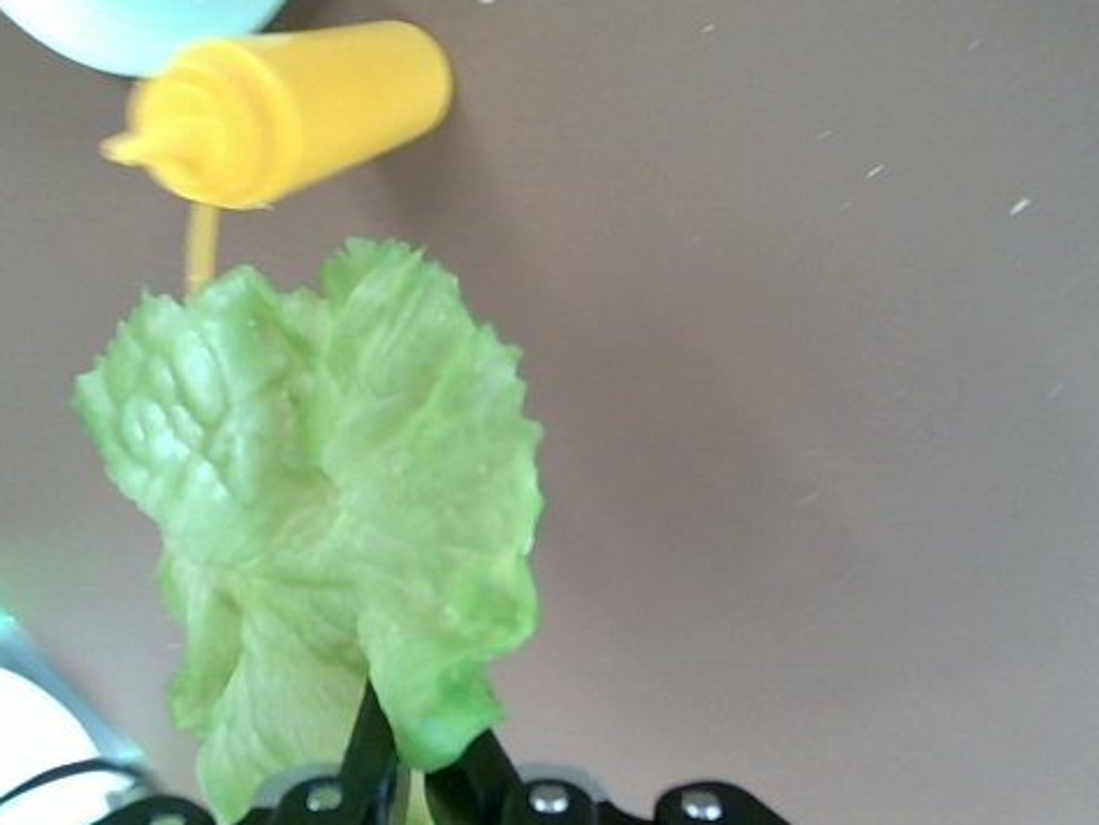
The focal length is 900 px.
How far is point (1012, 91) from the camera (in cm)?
31.2
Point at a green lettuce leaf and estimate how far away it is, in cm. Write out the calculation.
Location: (325, 448)
Edges: (266, 282), (420, 770)
Apparent size = √((420 - 266)² + (770 - 282)²) = 512 px
Real size ≈ 9.0 cm
Depth = focal length · real size / apparent size = 900 · 9.0 / 512 = 15.8 cm
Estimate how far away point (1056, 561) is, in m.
0.381
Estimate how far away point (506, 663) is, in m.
0.499
